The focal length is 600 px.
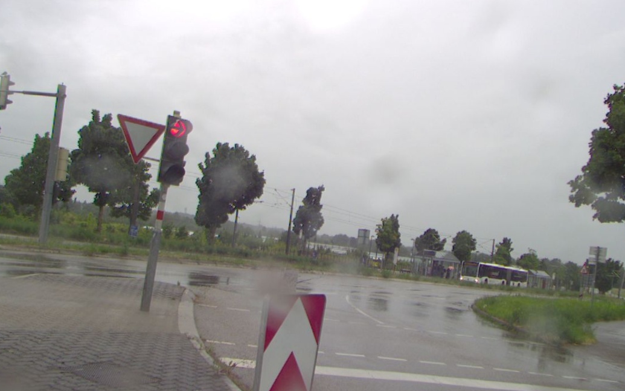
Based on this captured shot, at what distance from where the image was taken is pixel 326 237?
9.27 feet

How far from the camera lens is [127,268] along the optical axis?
22.5 meters

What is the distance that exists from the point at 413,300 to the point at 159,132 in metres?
15.9

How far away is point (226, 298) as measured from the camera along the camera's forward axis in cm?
1453

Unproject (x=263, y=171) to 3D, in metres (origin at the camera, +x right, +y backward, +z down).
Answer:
(-4.20, -51.36, -1.91)

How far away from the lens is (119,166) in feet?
143

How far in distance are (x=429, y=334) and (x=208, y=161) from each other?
133 ft

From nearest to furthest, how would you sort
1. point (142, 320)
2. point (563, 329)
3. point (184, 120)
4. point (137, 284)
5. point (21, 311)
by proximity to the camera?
point (21, 311), point (142, 320), point (184, 120), point (137, 284), point (563, 329)

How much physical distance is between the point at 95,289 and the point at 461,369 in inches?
294

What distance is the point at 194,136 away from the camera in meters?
10.4

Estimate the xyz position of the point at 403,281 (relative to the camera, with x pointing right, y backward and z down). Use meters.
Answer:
(5.78, -37.28, 5.26)

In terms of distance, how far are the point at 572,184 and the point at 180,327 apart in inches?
661

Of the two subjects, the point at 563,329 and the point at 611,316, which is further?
the point at 611,316

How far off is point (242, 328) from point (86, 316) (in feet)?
8.53

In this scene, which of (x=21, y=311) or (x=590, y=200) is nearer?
(x=21, y=311)

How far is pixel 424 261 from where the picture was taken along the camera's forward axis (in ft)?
254

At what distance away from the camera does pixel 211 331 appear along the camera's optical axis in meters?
9.50

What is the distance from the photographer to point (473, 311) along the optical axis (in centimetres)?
2285

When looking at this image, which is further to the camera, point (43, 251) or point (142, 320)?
point (43, 251)

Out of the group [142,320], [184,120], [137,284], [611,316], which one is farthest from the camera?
[611,316]

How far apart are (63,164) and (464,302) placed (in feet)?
58.2

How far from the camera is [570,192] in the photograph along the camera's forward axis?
21.3 metres

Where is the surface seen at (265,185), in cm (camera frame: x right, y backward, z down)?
(-405, -5137, -78)
